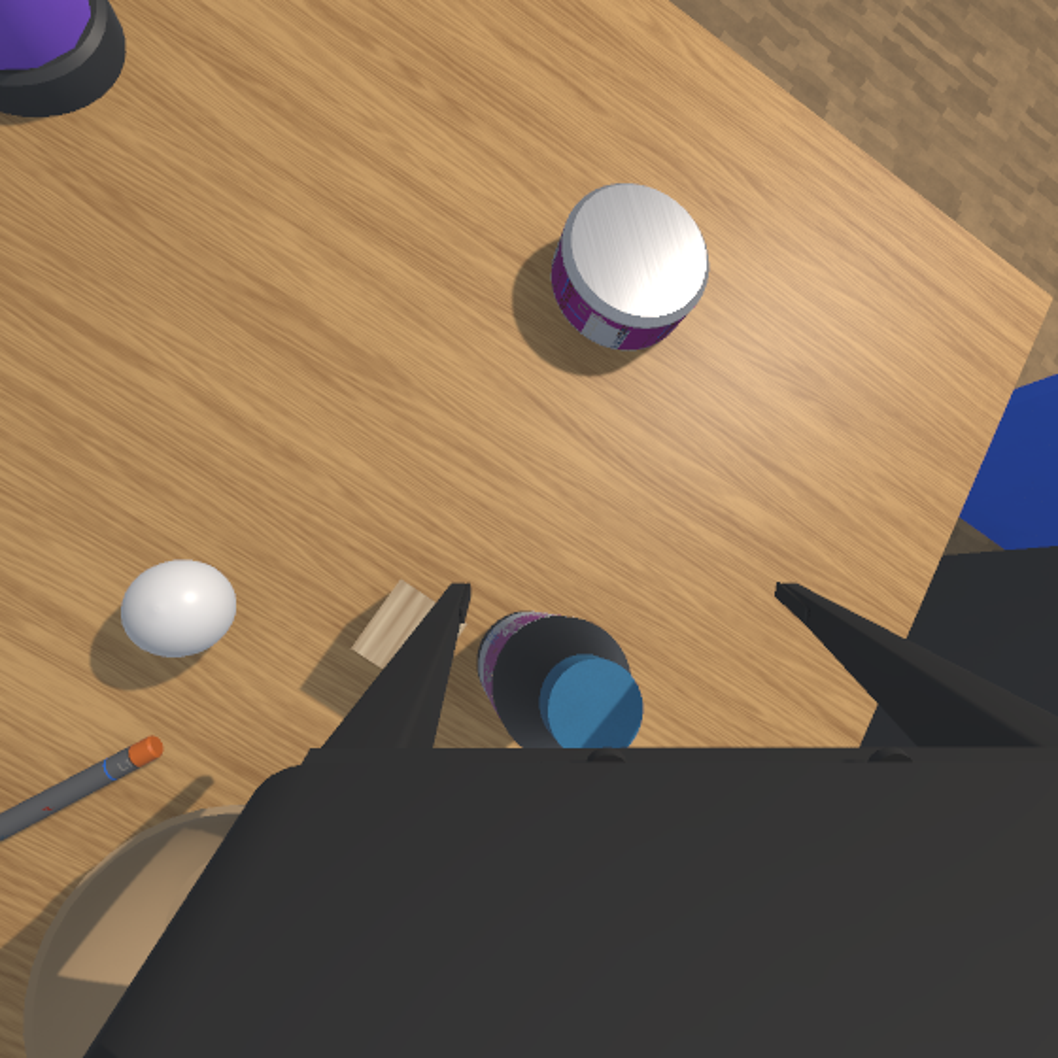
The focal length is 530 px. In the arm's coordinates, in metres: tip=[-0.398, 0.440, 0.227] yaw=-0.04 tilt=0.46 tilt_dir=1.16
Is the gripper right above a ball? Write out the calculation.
Ball: at (178, 609)
Going straight down, the gripper lands at: (530, 593)
Gap right in the picture ≈ -0.155 m
Gap up in the picture ≈ -0.006 m
Picture right, in the arm's axes = (cos(yaw), sin(yaw)) = (cos(-0.04), sin(-0.04)) = (0.999, -0.040)
Picture up, in the arm's axes = (-sin(yaw), cos(yaw)) = (0.040, 0.999)
Move = gap right × picture right + gap up × picture up = -0.155 × (0.999, -0.040) + (-0.006) × (0.040, 0.999) = (-0.155, 0.000) m
Target = tip + move = (-0.398, 0.440) + (-0.155, 0.000) = (-0.553, 0.440) m
Length of the move = √((-0.155)² + 0.000²) = 0.155 m
Lined up (within 0.02 m)? 0.155 ≥ 0.02, so no
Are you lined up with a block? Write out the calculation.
Block: at (393, 624)
Going straight down, the gripper lands at: (530, 593)
Gap right in the picture ≈ -0.069 m
Gap up in the picture ≈ -0.014 m
Picture right, in the arm's axes = (cos(yaw), sin(yaw)) = (cos(-0.04), sin(-0.04)) = (0.999, -0.040)
Picture up, in the arm's axes = (-sin(yaw), cos(yaw)) = (0.040, 0.999)
Move = gap right × picture right + gap up × picture up = -0.069 × (0.999, -0.040) + (-0.014) × (0.040, 0.999) = (-0.069, -0.011) m
Target = tip + move = (-0.398, 0.440) + (-0.069, -0.011) = (-0.467, 0.429) m
Length of the move = √((-0.069)² + (-0.011)²) = 0.070 m
Lined up (within 0.02 m)? 0.070 ≥ 0.02, so no
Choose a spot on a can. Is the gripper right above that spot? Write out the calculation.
Can: at (628, 267)
Going straight down, the gripper lands at: (530, 593)
Gap right in the picture ≈ 0.048 m
Gap up in the picture ≈ 0.172 m
Picture right, in the arm's axes = (cos(yaw), sin(yaw)) = (cos(-0.04), sin(-0.04)) = (0.999, -0.040)
Picture up, in the arm's axes = (-sin(yaw), cos(yaw)) = (0.040, 0.999)
Move = gap right × picture right + gap up × picture up = 0.048 × (0.999, -0.040) + 0.172 × (0.040, 0.999) = (0.055, 0.170) m
Target = tip + move = (-0.398, 0.440) + (0.055, 0.170) = (-0.343, 0.610) m
Length of the move = √(0.055² + 0.170²) = 0.179 m
Lined up (within 0.02 m)? 0.179 ≥ 0.02, so no
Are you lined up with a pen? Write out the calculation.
Pen: at (78, 786)
Going straight down, the gripper lands at: (530, 593)
Gap right in the picture ≈ -0.202 m
Gap up in the picture ≈ -0.083 m
Picture right, in the arm's axes = (cos(yaw), sin(yaw)) = (cos(-0.04), sin(-0.04)) = (0.999, -0.040)
Picture up, in the arm's axes = (-sin(yaw), cos(yaw)) = (0.040, 0.999)
Move = gap right × picture right + gap up × picture up = -0.202 × (0.999, -0.040) + (-0.083) × (0.040, 0.999) = (-0.205, -0.075) m
Target = tip + move = (-0.398, 0.440) + (-0.205, -0.075) = (-0.603, 0.365) m
Length of the move = √((-0.205)² + (-0.075)²) = 0.218 m
Lined up (within 0.02 m)? 0.218 ≥ 0.02, so no
